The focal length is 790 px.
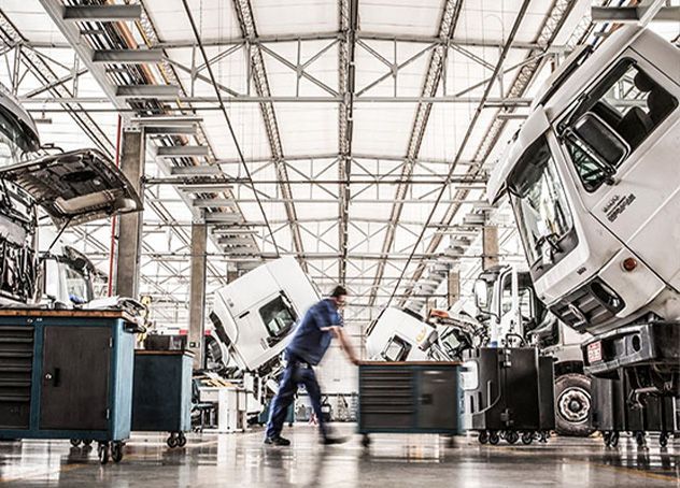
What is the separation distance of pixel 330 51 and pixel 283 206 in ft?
29.1

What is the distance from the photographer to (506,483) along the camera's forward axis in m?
4.48

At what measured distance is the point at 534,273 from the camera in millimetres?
6734

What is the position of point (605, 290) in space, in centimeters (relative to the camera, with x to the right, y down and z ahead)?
(186, 33, 557)

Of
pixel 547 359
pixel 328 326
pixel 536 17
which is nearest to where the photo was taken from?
pixel 328 326

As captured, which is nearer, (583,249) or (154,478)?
(154,478)

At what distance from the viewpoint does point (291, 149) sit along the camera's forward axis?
1845cm

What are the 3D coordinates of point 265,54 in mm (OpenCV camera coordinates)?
(-1287, -3268, 13648)

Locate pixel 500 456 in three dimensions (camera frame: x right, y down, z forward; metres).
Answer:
(1.46, 1.92, 7.18)

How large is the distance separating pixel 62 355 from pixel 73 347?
0.31 feet

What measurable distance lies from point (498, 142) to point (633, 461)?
10.8 metres

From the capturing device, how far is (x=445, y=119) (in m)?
15.9

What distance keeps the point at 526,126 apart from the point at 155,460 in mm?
3865

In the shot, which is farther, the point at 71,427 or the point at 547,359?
the point at 547,359

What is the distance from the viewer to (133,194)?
7156 millimetres

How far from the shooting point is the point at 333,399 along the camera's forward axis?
36094mm

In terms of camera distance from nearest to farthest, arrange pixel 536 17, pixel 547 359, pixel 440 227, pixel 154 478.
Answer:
pixel 154 478, pixel 547 359, pixel 536 17, pixel 440 227

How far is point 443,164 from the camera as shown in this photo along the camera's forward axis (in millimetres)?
18688

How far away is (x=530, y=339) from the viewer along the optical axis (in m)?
12.0

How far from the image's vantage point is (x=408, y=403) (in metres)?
8.69

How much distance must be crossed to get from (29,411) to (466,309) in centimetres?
1248

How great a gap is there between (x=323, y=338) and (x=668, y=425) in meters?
3.47

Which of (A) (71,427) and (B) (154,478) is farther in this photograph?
(A) (71,427)
